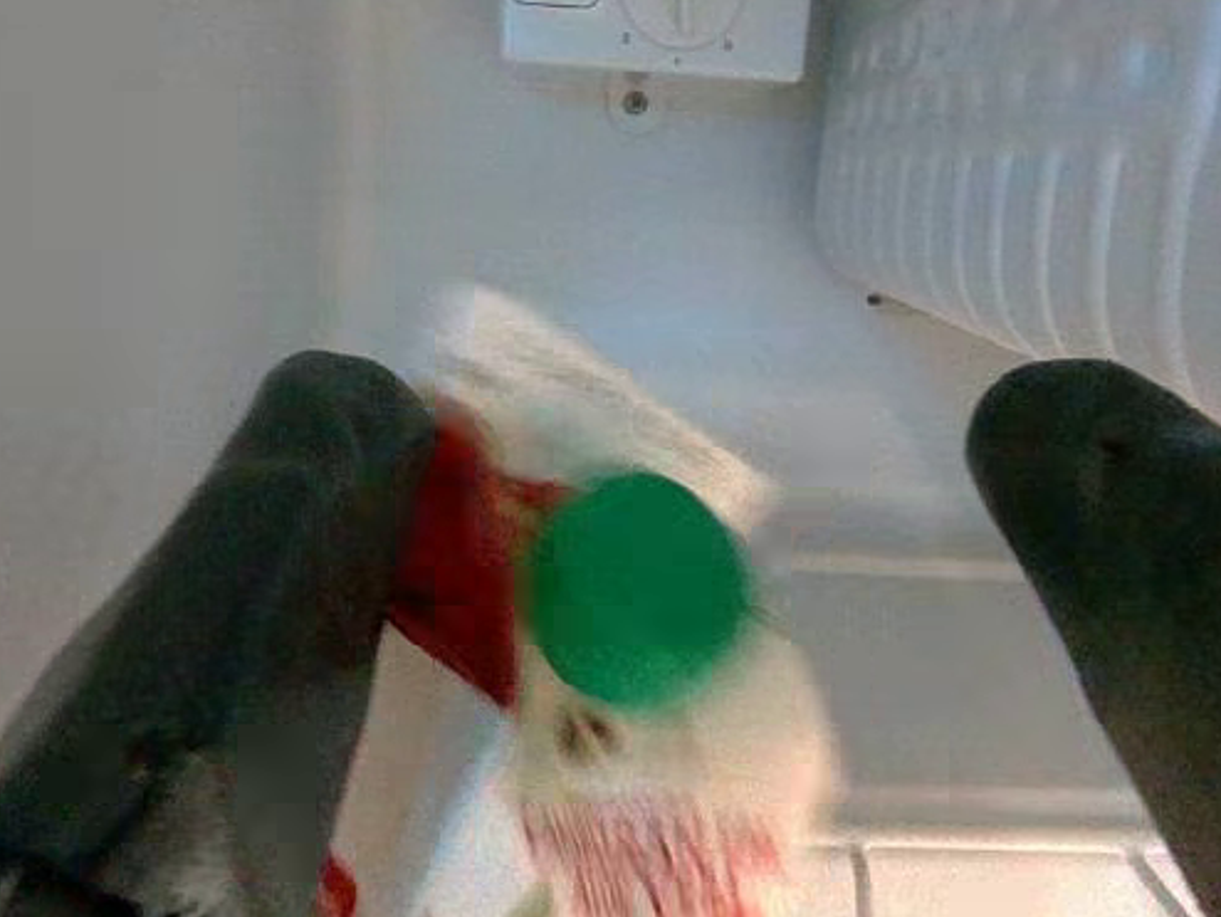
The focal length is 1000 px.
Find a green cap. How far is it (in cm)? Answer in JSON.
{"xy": [636, 589], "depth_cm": 9.8}
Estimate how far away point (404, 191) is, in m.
0.319
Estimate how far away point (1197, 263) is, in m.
0.116
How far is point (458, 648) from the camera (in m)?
0.095
